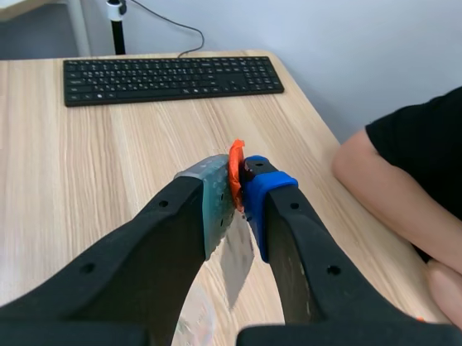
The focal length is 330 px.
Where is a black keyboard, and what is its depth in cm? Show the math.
Position in the image: (108, 81)
Edge pixels: (64, 83), (279, 79)
Apparent span = √((279 - 64)² + (83 - 79)²) = 215 px
Physical span ≈ 41.0 cm
Distance = focal length · physical span / apparent span = 330 · 41.0 / 215 = 62.9 cm
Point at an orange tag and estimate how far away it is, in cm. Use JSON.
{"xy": [233, 180], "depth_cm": 12.3}
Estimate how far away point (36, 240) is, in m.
0.399
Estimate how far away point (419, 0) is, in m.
0.620
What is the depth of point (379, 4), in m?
0.647
